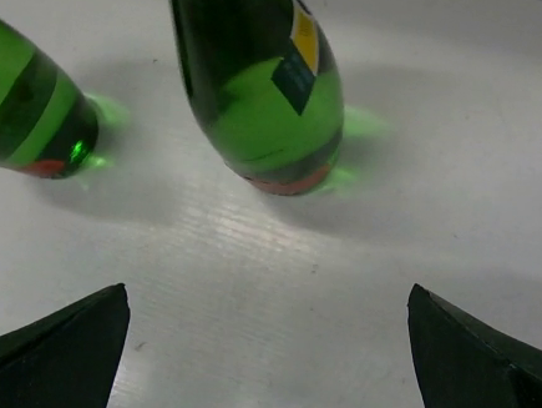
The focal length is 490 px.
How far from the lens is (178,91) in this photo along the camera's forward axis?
1.034 ft

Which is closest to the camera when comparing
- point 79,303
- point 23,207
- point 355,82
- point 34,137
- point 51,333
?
point 51,333

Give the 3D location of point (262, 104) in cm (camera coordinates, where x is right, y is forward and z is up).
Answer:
(-0.3, 17.8, 3.5)

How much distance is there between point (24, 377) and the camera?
3.59 inches

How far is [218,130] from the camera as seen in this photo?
0.633ft

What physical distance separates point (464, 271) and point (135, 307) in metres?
0.184

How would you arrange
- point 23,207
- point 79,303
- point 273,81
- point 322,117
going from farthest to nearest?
point 23,207 → point 322,117 → point 273,81 → point 79,303

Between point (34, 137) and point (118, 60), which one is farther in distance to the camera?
point (118, 60)

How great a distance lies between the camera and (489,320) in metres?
0.243

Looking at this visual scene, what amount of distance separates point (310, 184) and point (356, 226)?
3.6 centimetres

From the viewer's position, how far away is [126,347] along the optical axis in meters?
0.277

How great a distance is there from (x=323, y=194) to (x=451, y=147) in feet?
0.247

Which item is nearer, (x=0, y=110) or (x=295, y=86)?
(x=295, y=86)

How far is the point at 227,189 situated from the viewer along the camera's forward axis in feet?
0.955

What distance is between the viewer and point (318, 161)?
235mm

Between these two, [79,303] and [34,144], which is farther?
[34,144]

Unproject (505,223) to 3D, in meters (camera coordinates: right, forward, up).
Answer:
(0.123, 0.254, -0.010)

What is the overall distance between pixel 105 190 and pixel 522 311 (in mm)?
248

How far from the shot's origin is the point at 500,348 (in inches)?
3.60

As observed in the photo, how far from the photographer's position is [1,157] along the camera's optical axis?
266 millimetres

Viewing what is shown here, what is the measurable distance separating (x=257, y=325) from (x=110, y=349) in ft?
0.458

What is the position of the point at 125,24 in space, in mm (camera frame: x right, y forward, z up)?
(-97, 338, 120)

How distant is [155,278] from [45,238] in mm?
79
